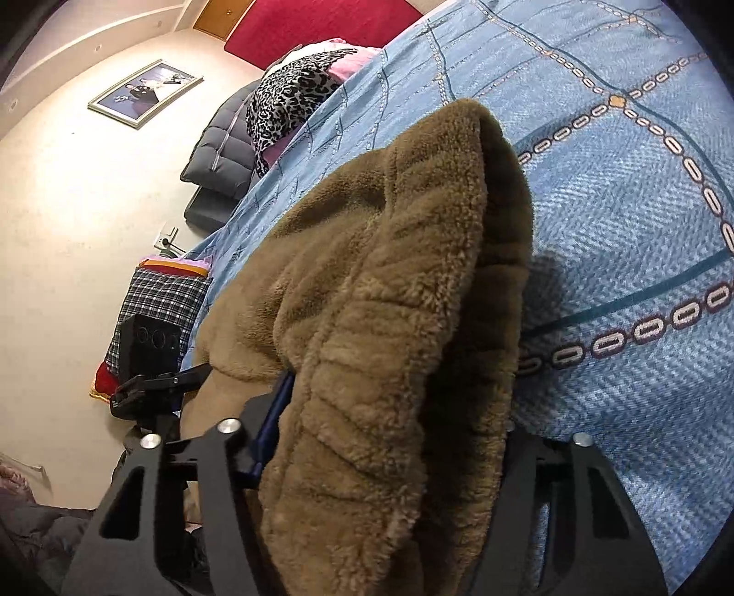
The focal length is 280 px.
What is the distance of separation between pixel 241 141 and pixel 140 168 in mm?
728

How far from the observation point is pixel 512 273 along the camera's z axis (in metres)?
0.075

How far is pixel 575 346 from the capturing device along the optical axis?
0.257ft

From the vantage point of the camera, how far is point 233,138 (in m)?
1.528

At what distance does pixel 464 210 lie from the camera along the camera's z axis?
6.3 centimetres

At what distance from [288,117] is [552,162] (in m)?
1.164

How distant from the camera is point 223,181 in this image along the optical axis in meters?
1.398

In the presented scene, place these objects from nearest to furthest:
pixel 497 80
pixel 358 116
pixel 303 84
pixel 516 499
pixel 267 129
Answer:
pixel 516 499 → pixel 497 80 → pixel 358 116 → pixel 303 84 → pixel 267 129

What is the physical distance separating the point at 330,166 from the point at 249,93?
232.5cm

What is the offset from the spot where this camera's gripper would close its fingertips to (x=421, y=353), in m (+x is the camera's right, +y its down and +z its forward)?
(0.011, -0.025, -0.071)

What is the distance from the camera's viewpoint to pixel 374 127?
1.270 ft

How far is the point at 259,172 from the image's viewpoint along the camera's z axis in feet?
4.500

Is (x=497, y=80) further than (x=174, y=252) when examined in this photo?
No

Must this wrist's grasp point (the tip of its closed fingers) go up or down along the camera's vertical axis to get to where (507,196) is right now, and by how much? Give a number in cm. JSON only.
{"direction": "up", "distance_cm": 6.9}

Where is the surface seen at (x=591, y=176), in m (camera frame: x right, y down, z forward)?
(0.110, -0.059, 0.092)

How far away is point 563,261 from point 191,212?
68.17 inches

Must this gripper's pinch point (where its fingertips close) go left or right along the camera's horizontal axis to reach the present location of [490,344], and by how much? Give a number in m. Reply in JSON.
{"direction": "right", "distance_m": 0.034}

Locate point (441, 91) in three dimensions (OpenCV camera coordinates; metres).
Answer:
(0.098, -0.261, 0.272)

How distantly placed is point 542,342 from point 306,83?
120.7 cm

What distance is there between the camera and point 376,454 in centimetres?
5.4

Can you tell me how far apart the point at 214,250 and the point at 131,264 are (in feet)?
1.862

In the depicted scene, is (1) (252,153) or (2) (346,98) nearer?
(2) (346,98)

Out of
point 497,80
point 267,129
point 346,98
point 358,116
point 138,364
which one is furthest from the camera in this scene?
point 267,129

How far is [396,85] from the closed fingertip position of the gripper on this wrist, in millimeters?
505

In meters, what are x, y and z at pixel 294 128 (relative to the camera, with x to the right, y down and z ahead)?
(-0.286, -0.714, 0.998)

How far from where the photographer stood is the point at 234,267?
28.22 inches

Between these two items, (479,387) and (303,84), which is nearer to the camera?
(479,387)
